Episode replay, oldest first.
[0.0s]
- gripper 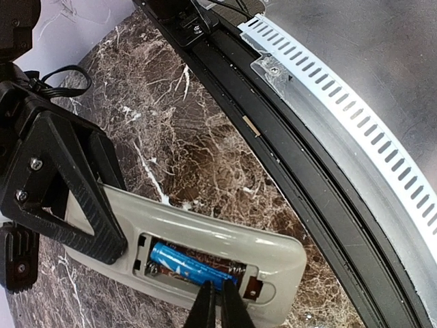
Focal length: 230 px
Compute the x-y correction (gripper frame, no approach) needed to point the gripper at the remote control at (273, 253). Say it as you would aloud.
Two centimetres right, two centimetres up.
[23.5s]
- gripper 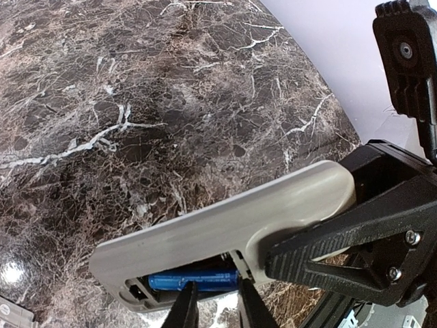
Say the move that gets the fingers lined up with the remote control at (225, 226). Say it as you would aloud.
Zero centimetres right, three centimetres up.
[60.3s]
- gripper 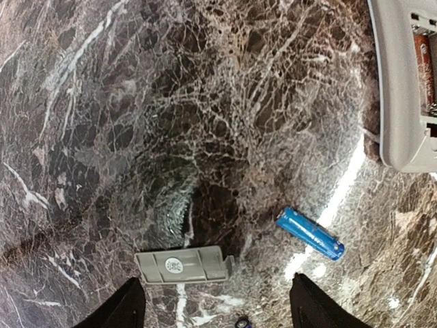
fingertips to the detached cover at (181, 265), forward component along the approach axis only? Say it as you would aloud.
Three centimetres.
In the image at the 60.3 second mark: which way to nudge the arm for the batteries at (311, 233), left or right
Right.
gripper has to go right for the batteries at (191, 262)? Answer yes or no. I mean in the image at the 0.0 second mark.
No.
